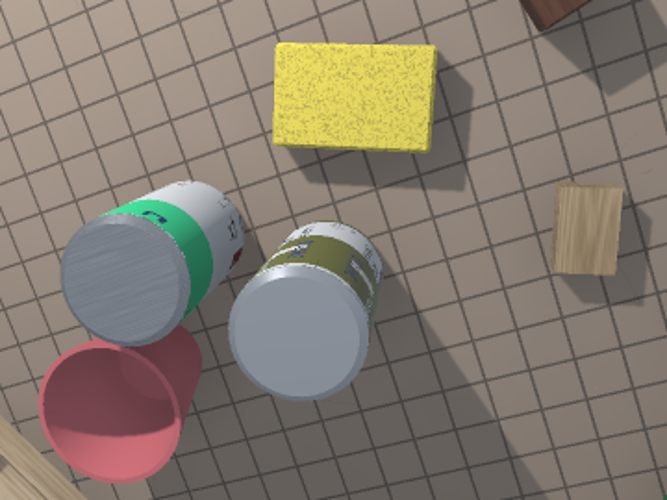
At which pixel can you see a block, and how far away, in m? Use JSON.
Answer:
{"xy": [586, 228], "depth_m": 0.448}

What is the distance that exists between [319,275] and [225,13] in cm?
18.5

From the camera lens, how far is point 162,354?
1.450 ft

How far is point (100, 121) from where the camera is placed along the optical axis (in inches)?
19.09

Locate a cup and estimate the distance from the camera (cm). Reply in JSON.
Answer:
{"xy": [119, 404], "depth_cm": 49.8}

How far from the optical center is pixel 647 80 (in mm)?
446

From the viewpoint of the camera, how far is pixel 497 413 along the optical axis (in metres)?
0.496

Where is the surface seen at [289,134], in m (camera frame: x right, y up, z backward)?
(-0.024, 0.064, -0.449)

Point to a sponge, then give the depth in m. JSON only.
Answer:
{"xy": [354, 97], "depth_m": 0.440}

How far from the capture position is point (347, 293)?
1.200 feet

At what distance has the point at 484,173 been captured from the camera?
46.6 cm

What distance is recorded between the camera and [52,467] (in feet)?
1.773

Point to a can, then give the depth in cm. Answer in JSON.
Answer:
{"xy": [308, 312], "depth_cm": 36.7}

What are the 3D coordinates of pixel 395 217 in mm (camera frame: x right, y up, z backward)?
(35, 19, -477)

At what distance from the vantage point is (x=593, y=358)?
481mm
